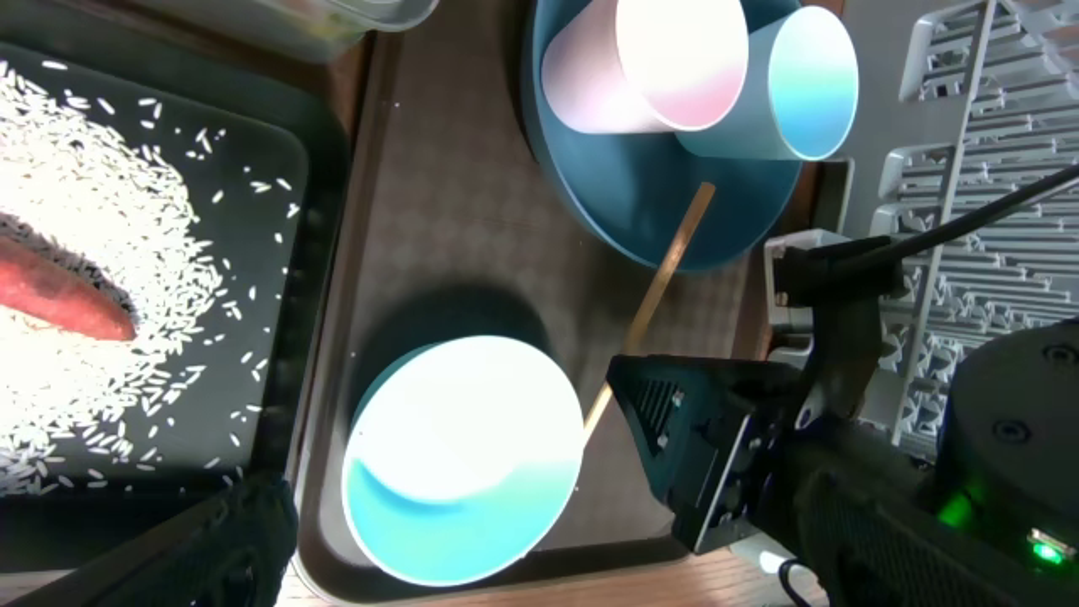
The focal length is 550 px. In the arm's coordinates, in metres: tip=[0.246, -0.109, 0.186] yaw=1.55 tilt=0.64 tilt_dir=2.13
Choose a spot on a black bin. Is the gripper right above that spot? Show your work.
Black bin: pixel (289, 339)
Spot straight below the gripper: (329, 334)
Offset right in the picture ≈ -0.017 m
Offset up in the picture ≈ -0.002 m
Picture right, in the arm's axes = (cos(yaw), sin(yaw)) = (cos(1.55), sin(1.55)) = (0.021, 1.000)
Picture up, in the arm's axes = (-sin(yaw), cos(yaw)) = (-1.000, 0.021)
Move = offset right × picture right + offset up × picture up = -0.017 × (0.021, 1.000) + (-0.002) × (-1.000, 0.021) = (0.002, -0.017) m
New position = tip + move = (0.246, -0.109) + (0.002, -0.017) = (0.248, -0.126) m
Length of the move = √(0.002² + (-0.017)²) = 0.017 m
Lined up (within 0.02 m)? 0.017 < 0.02, so yes
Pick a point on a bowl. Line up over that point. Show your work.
Bowl: pixel (464, 456)
Spot straight below the gripper: (329, 334)
Offset right in the picture ≈ 0.068 m
Offset up in the picture ≈ -0.074 m
Picture right, in the arm's axes = (cos(yaw), sin(yaw)) = (cos(1.55), sin(1.55)) = (0.021, 1.000)
Picture up, in the arm's axes = (-sin(yaw), cos(yaw)) = (-1.000, 0.021)
Move = offset right × picture right + offset up × picture up = 0.068 × (0.021, 1.000) + (-0.074) × (-1.000, 0.021) = (0.075, 0.066) m
New position = tip + move = (0.246, -0.109) + (0.075, 0.066) = (0.321, -0.043) m
Length of the move = √(0.075² + 0.066²) = 0.100 m
Lined up before the move (within 0.02 m)? 0.100 ≥ 0.02, so no
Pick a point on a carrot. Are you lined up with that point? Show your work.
Carrot: pixel (68, 294)
Spot straight below the gripper: (329, 334)
Offset right in the picture ≈ -0.091 m
Offset up in the picture ≈ 0.023 m
Picture right, in the arm's axes = (cos(yaw), sin(yaw)) = (cos(1.55), sin(1.55)) = (0.021, 1.000)
Picture up, in the arm's axes = (-sin(yaw), cos(yaw)) = (-1.000, 0.021)
Move = offset right × picture right + offset up × picture up = -0.091 × (0.021, 1.000) + 0.023 × (-1.000, 0.021) = (-0.025, -0.091) m
New position = tip + move = (0.246, -0.109) + (-0.025, -0.091) = (0.221, -0.200) m
Length of the move = √((-0.025)² + (-0.091)²) = 0.094 m
Lined up (within 0.02 m)? 0.094 ≥ 0.02, so no
